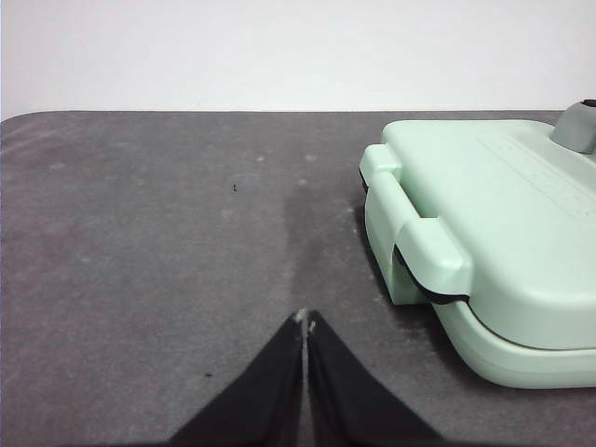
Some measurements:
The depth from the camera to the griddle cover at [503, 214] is 25.0 centimeters.
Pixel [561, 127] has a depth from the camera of 34.6 centimeters.
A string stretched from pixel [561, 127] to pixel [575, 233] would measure 15.2 centimeters.
